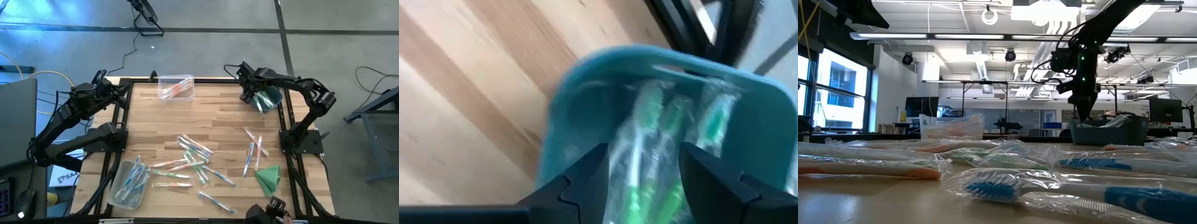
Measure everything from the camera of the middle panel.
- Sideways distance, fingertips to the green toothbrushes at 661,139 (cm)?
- 1.4 centimetres to the right.
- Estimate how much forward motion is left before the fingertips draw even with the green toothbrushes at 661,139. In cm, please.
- 5.0 centimetres.
